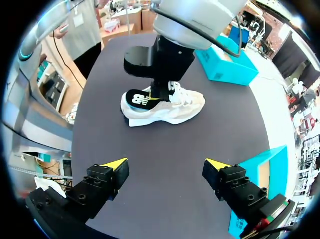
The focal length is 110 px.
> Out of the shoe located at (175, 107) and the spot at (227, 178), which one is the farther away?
The shoe located at (175, 107).
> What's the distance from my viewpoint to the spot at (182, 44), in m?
0.109 meters.
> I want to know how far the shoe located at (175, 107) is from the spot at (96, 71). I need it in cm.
50.7 centimeters.
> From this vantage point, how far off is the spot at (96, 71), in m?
0.445 meters.
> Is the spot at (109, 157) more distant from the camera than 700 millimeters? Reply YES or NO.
NO.
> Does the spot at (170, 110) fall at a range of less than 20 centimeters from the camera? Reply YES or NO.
NO.
